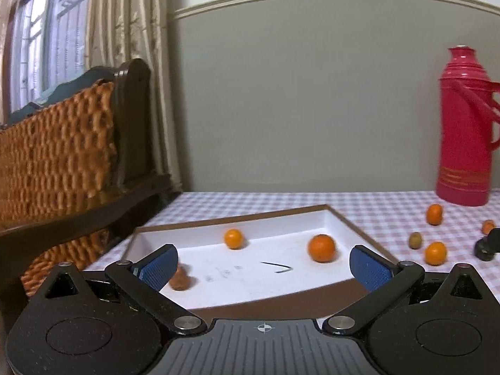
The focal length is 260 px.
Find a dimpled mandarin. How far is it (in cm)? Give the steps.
Position in the image: (322, 244)
Edge pixels: (307, 248), (335, 248)
Size in pixels = 335 − 307 = 28 px
Real size ≈ 3.8 cm
Distance from the camera = focal length × real size / size in pixels = 260 × 3.8 / 28 = 35.3 cm
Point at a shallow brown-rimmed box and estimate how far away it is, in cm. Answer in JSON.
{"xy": [320, 290], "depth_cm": 23.3}
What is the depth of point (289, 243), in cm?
40.9
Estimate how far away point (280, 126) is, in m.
0.67
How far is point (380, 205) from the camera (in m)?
0.53
